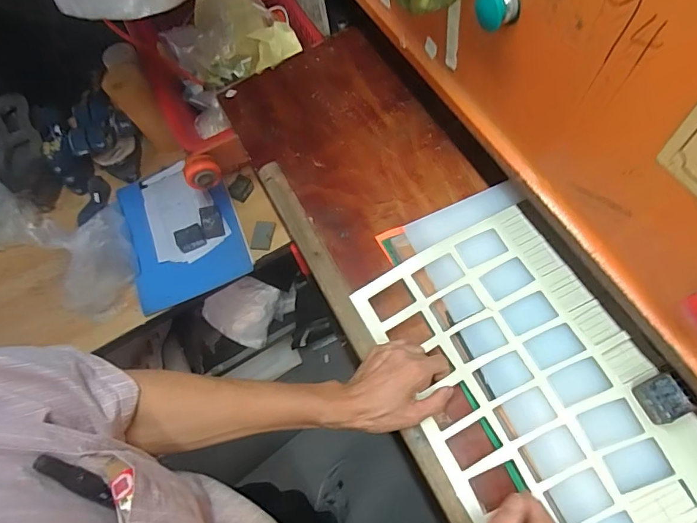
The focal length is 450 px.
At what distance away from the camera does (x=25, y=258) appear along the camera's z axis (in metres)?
0.984

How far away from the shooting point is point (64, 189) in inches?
38.73

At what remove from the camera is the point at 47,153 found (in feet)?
3.123

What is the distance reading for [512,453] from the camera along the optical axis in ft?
1.575

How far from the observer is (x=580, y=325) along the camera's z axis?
519 mm

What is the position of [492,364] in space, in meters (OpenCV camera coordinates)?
(0.167, 0.120, 0.520)

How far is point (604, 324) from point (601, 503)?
7.36 inches

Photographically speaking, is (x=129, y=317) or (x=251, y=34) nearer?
(x=129, y=317)

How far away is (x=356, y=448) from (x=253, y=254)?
0.740 metres

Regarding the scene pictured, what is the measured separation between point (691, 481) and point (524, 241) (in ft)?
0.983

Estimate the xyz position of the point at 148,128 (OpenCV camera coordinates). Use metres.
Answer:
(-0.415, -0.277, 0.955)

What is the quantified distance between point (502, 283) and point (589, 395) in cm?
15.5

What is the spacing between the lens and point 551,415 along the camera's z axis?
0.486 meters

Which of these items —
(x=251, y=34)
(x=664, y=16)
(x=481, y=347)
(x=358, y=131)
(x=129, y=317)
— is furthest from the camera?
(x=251, y=34)

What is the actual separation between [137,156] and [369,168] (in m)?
0.594

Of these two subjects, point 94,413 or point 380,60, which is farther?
point 380,60

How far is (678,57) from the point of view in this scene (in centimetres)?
29.6

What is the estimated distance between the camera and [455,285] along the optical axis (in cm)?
56.4

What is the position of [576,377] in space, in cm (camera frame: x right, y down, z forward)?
(25.3, 12.9, 49.6)

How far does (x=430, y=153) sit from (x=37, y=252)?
33.52 inches

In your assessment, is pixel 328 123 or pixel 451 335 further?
pixel 328 123

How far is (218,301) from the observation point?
4.264 feet

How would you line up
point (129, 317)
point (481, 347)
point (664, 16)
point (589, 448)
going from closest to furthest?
point (664, 16), point (589, 448), point (481, 347), point (129, 317)
